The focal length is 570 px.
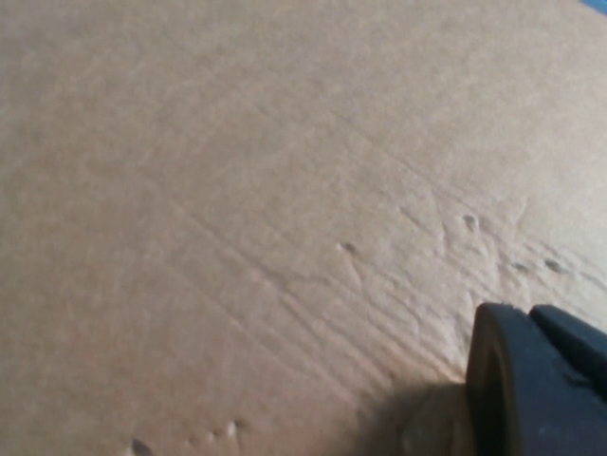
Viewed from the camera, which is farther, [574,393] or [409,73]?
[409,73]

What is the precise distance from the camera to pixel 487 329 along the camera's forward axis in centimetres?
11.1

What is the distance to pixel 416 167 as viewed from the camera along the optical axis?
0.174 meters

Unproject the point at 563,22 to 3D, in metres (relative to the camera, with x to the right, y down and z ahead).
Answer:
(0.118, -0.095, 0.258)

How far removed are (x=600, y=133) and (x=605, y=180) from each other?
0.026 meters

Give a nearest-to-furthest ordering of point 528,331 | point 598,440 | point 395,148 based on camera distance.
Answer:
point 598,440 < point 528,331 < point 395,148

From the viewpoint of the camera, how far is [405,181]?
168mm

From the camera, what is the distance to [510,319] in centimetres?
11.2

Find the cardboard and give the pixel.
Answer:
(237, 190)

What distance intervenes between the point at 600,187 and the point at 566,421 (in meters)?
0.136

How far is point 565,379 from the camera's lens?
87mm

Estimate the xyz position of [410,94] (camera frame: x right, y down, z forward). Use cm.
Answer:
(3.9, -4.8, 19.7)

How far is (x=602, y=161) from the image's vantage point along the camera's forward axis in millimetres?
197

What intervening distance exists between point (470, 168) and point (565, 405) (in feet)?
0.360

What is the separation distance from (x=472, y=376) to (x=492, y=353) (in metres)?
0.014

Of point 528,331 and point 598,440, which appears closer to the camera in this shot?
point 598,440

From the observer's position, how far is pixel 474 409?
111 millimetres

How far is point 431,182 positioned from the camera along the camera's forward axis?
0.560ft
